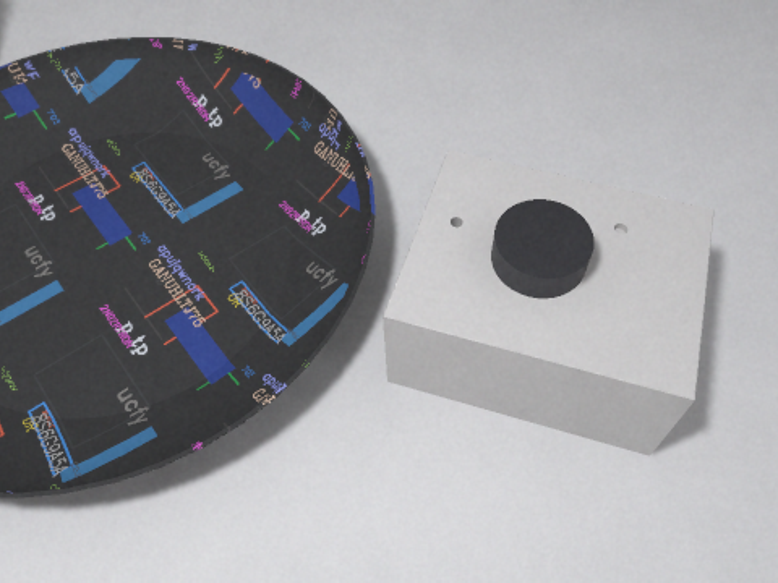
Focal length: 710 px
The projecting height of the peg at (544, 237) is 14 mm.
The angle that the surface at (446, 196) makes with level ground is 0°.
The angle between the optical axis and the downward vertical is 33°.
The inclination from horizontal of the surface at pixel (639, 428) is 90°.
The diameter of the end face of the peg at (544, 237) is 39 mm.
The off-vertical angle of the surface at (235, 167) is 90°.
